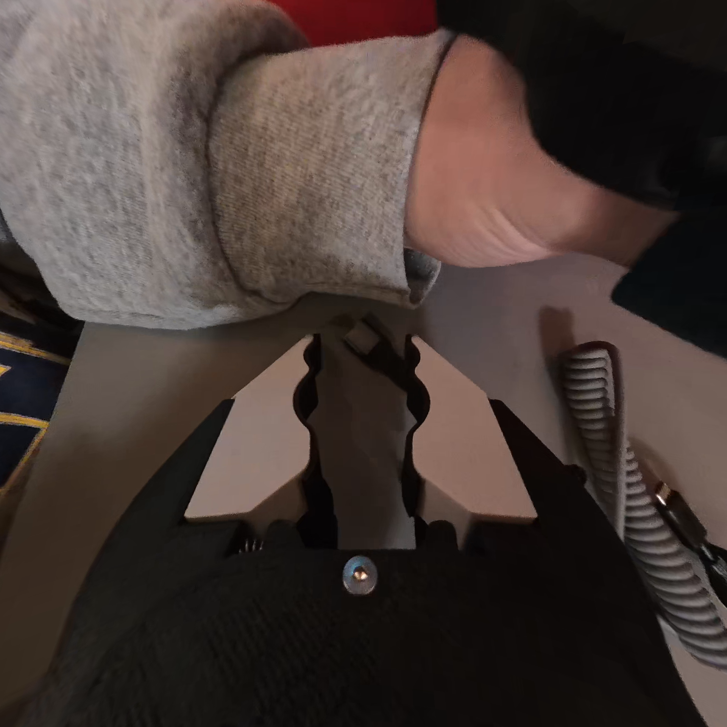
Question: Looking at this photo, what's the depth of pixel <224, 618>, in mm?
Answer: 45 mm

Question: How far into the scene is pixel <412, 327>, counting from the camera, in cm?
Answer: 16.5 cm

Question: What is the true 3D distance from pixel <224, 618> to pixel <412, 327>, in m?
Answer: 0.141 m

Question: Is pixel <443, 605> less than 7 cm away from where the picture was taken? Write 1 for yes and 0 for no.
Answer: 1

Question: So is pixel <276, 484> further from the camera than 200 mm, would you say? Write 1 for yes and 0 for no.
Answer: 0

